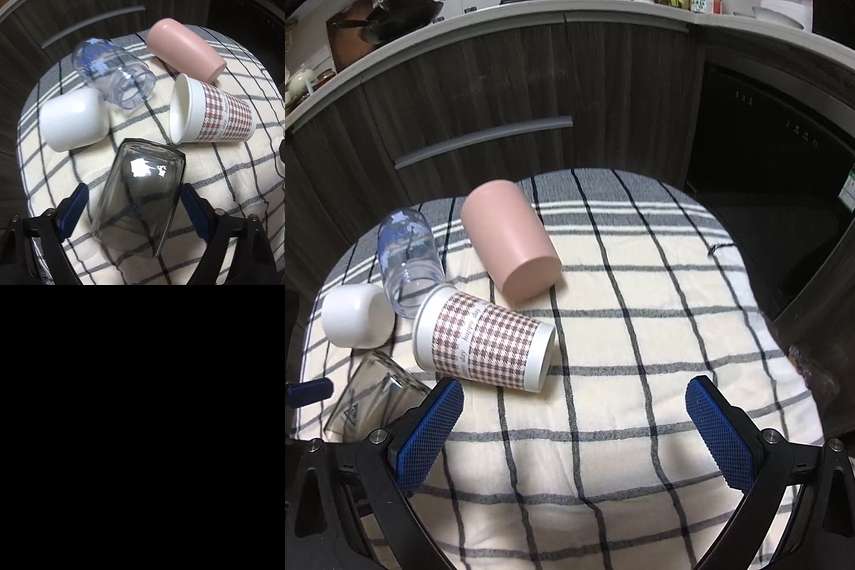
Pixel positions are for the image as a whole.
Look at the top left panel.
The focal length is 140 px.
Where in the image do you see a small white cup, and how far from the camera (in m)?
(72,120), 0.115 m

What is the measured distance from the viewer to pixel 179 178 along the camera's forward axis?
0.327 ft

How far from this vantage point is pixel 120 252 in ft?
0.403

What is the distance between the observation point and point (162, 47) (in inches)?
5.99

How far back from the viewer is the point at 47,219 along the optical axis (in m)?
0.055

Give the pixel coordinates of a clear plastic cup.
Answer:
[113,72]

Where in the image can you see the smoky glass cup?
[140, 197]

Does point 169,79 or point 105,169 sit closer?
point 105,169

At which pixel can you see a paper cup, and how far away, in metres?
(212, 116), 0.103 metres

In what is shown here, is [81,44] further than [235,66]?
No

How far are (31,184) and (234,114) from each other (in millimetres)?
290

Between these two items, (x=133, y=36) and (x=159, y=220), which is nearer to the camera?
(x=159, y=220)

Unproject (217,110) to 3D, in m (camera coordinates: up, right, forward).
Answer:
(0.029, 0.065, 0.102)

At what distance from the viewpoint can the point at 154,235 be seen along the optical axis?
89 millimetres

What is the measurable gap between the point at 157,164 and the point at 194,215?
0.048 metres

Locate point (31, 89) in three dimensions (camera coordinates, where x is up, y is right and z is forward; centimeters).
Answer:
(38.4, -76.4, 64.3)

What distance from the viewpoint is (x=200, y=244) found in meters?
0.119

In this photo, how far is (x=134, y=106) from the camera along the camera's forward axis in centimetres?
16.7

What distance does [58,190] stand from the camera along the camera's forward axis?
151 millimetres

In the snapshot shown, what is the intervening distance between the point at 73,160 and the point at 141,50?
0.746 feet

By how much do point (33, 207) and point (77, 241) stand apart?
0.095 metres
